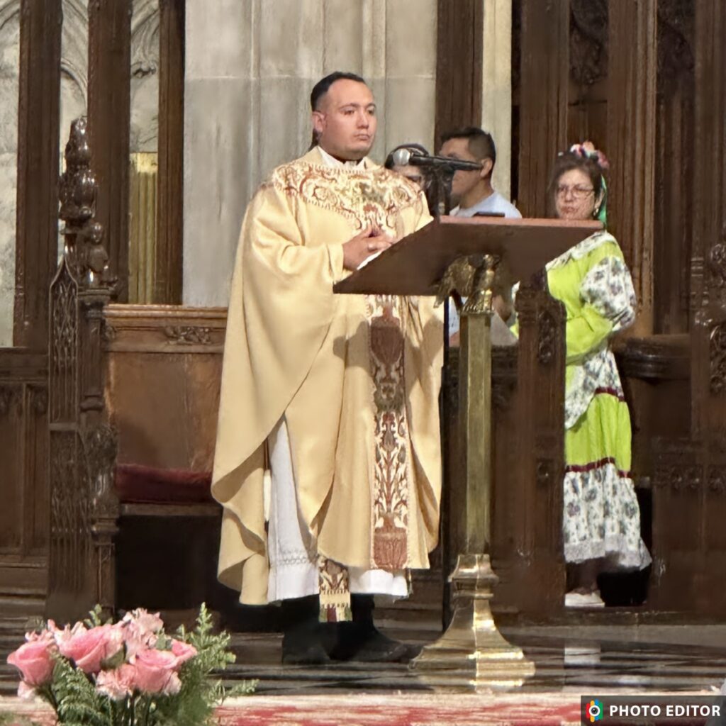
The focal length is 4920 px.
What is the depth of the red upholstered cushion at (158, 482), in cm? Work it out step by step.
Edge pixels: (116, 484), (210, 486)
Actual size across the line of sight ≈ 36.1 cm
Apparent size = √((210 - 116)² + (486 - 484)²) = 94 px
Distance from the camera = focal length × actual size / apparent size = 4920 × 36.1 / 94 = 1889.5 cm
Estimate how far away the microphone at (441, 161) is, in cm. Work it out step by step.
Edge pixels: (388, 157), (481, 166)
Actual size across the line of sight ≈ 27.2 cm
Apparent size = √((481 - 388)² + (166 - 157)²) = 93 px
Distance from the camera = focal length × actual size / apparent size = 4920 × 27.2 / 93 = 1439.0 cm
